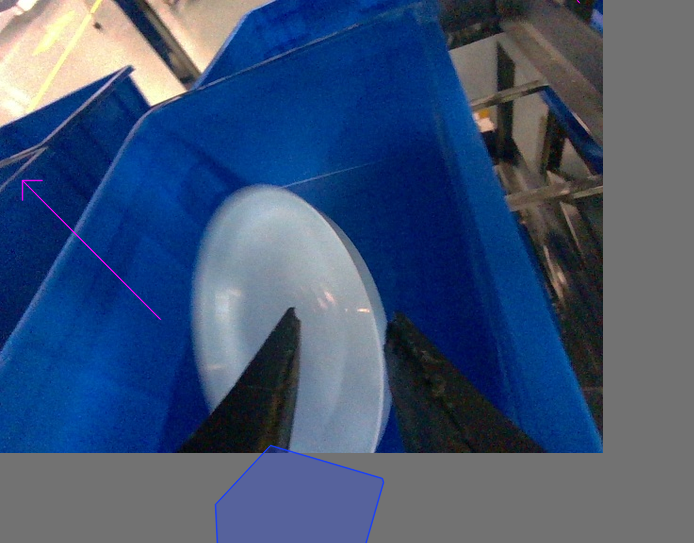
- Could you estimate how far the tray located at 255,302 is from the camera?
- 11 inches
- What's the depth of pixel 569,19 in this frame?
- 21 inches
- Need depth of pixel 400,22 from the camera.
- 13 inches
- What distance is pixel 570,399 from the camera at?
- 5 inches
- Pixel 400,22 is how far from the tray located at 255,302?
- 10 inches
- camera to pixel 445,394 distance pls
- 3 inches
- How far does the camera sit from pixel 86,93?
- 33 inches
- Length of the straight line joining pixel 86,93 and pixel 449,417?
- 39 inches
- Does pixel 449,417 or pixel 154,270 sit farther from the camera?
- pixel 154,270
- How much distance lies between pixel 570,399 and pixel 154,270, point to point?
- 14 inches
